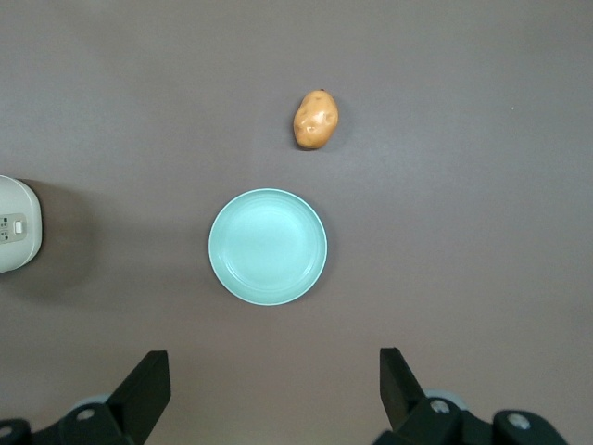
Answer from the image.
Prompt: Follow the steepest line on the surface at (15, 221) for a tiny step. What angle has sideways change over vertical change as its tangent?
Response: 4 deg

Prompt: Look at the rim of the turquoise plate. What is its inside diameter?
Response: 7.3 inches

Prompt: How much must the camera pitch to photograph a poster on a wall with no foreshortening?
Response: 84 deg

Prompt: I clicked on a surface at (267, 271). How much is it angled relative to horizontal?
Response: 1 deg

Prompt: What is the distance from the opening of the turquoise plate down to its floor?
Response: 0.6 inches

